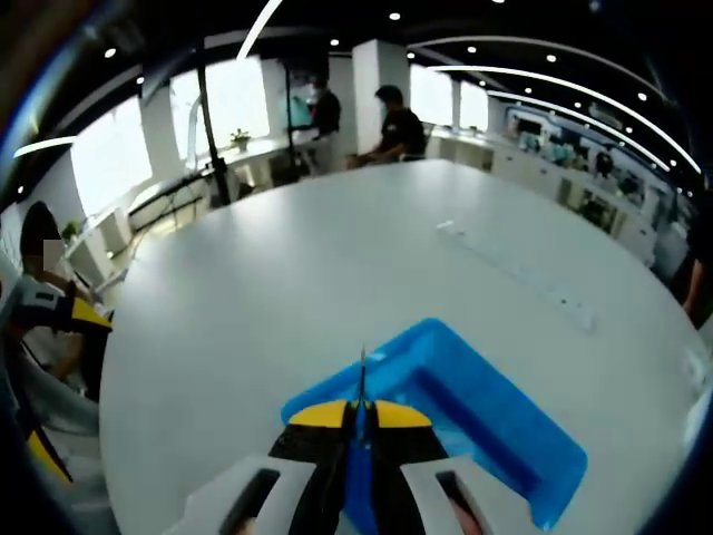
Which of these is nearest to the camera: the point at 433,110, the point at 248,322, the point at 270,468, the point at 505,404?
the point at 270,468

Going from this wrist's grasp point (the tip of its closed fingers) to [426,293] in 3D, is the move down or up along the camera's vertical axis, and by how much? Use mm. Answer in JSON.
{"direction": "up", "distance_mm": 51}

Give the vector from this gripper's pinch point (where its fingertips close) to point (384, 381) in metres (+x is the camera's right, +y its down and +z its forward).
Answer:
(0.015, 0.013, 0.043)

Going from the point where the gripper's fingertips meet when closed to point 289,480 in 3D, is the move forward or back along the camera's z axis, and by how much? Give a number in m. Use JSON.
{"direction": "back", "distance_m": 0.081}

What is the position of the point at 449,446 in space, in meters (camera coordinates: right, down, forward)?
(0.066, 0.119, 0.134)

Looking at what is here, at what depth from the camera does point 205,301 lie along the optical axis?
26.4cm

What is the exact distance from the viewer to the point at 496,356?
19.2 cm

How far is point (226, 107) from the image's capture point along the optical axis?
2.24 m

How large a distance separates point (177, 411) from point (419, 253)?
35.3 centimetres

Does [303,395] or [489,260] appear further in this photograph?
[489,260]

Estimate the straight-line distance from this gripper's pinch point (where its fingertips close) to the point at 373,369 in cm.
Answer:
2.8

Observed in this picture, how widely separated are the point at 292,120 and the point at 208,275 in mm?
1545

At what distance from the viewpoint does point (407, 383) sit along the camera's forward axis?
178 millimetres

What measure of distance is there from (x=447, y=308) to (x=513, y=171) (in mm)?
2384

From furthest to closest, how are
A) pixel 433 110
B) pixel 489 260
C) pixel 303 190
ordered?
pixel 433 110 → pixel 303 190 → pixel 489 260

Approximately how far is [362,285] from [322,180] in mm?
498

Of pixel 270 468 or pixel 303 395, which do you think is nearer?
pixel 270 468

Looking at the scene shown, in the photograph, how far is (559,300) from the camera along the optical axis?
23.8cm

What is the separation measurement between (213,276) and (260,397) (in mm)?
217

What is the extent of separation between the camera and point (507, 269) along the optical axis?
11.52 inches

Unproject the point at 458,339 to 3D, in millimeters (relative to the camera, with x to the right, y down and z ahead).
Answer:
(67, 37, 146)

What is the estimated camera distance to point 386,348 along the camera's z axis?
0.15 metres

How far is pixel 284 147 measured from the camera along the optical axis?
65.19 inches

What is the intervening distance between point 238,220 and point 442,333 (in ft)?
1.58

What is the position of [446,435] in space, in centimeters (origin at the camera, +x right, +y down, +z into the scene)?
(6.5, 11.3, 14.1)

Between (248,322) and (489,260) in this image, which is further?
(489,260)

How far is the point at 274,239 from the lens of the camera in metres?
0.38
